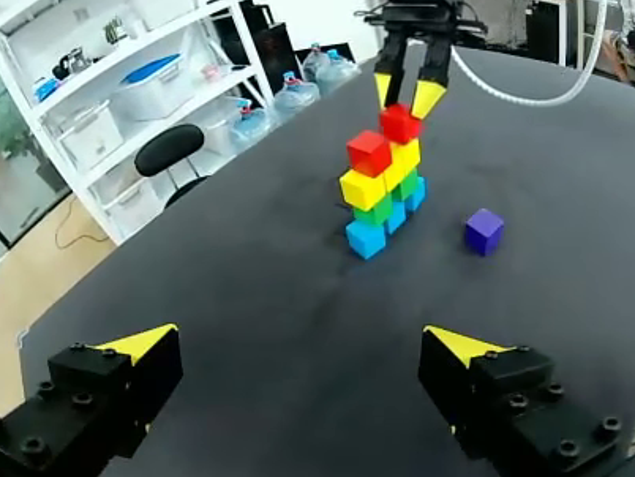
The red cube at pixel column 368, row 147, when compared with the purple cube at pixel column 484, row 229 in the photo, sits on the left.
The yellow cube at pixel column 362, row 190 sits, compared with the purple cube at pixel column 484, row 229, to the left in the photo.
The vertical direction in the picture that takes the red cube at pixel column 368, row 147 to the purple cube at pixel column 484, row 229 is down.
